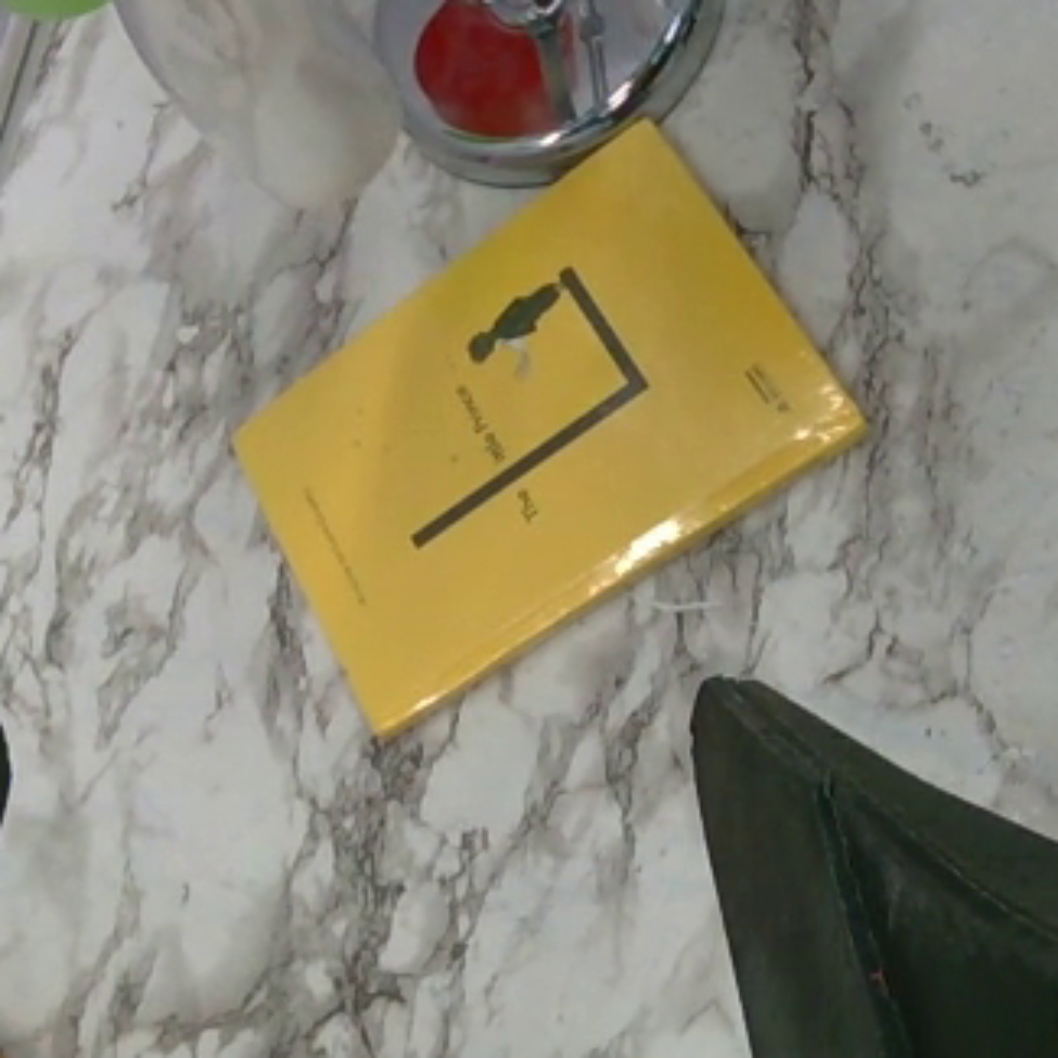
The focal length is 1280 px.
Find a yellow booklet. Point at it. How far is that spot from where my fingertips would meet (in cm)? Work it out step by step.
Where the fingertips would meet: at (347, 709), depth ≈ 14.9 cm
Yellow booklet: at (603, 385), depth ≈ 47.7 cm
Ahead = object depth - fingertip depth = 47.7 - 14.9 = 32.8 cm
Right of the fingertips ≈ 8.0 cm
Down from the fingertips ≈ -8.0 cm
Straight-line distance = √(ahead² + right² + down²) = √(32.8² + 8.0² + (-8.0)²) = 34.7 cm
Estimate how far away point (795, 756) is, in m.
0.12
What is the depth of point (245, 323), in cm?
57.1
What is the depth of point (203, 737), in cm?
55.2
